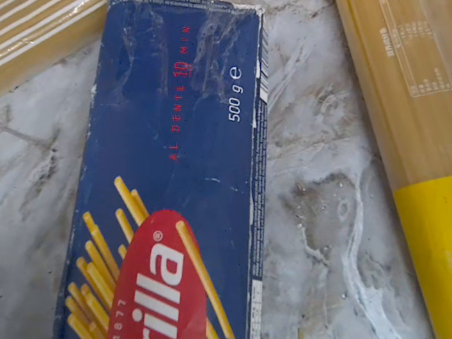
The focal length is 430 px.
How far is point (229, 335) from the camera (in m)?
0.148
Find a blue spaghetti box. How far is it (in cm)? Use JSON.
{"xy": [163, 276], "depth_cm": 15.0}
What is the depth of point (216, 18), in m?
0.187
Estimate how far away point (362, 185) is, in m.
0.200
